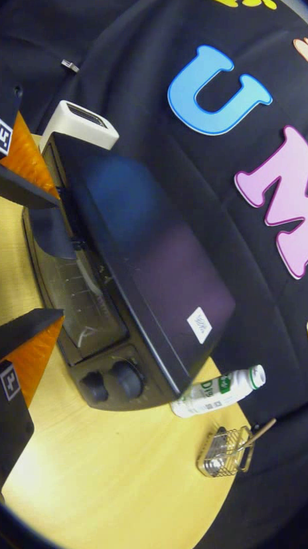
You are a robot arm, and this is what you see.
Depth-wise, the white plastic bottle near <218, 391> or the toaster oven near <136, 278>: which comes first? The toaster oven.
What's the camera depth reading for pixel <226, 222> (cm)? 59.9 cm.
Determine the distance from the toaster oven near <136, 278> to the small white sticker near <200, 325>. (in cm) 9.0 cm.
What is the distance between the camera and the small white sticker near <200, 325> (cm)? 20.9 cm.
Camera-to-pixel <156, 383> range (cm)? 15.0 cm.
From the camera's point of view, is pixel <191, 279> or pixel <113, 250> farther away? Pixel <191, 279>.
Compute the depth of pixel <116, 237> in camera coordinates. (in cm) 18.6 cm.
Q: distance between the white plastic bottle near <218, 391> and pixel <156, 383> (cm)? 21.3 cm.
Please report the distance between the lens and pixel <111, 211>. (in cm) 20.3 cm.
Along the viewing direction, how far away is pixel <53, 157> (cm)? 19.7 cm.
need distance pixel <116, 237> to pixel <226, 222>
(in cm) 51.4 cm.
